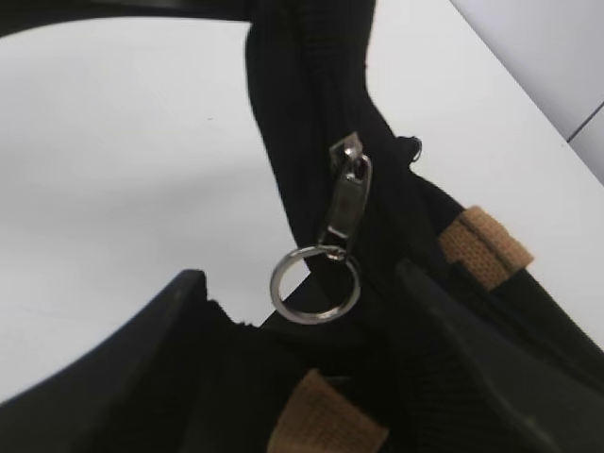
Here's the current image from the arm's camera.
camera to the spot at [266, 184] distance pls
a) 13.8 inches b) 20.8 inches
a
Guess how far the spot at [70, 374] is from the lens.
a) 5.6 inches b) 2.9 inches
b
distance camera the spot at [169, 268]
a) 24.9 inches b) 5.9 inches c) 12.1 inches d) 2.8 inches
c
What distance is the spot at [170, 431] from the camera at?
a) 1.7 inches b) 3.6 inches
b
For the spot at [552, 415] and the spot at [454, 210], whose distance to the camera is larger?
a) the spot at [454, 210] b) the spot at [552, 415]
a
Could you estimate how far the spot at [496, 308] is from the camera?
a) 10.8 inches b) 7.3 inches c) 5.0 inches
c
